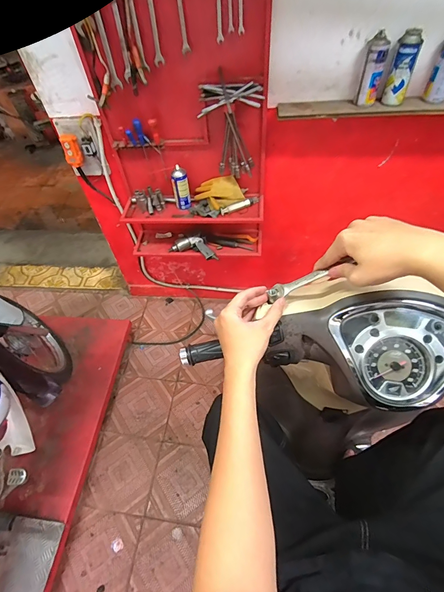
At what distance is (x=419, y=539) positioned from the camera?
46.0 cm

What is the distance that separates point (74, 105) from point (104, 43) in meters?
0.246

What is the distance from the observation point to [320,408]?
0.802 meters

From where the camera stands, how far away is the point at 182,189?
1276 mm

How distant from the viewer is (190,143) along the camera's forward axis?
3.892ft

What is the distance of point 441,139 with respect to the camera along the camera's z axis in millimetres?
1126

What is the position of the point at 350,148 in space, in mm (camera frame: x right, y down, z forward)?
(485, -557, 1239)

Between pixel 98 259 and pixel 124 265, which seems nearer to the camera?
pixel 124 265

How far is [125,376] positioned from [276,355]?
1351 mm

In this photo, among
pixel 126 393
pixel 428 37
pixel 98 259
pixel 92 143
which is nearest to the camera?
pixel 428 37

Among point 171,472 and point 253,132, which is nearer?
point 253,132

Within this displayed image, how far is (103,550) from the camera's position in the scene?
4.037 feet

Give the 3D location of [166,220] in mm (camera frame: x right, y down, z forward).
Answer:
(-228, -310, 1319)

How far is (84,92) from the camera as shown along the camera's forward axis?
3.572ft

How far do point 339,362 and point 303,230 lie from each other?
1.177 meters

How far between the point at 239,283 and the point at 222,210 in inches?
23.18

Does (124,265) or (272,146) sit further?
(124,265)

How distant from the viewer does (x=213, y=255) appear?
4.597 ft

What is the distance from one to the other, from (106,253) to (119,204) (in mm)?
815

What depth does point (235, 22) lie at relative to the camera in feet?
2.992

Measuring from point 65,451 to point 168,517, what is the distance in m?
0.522

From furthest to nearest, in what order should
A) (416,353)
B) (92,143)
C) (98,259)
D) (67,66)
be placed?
(98,259) → (92,143) → (67,66) → (416,353)

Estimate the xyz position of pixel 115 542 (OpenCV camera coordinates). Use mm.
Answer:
(-426, 982, 1238)
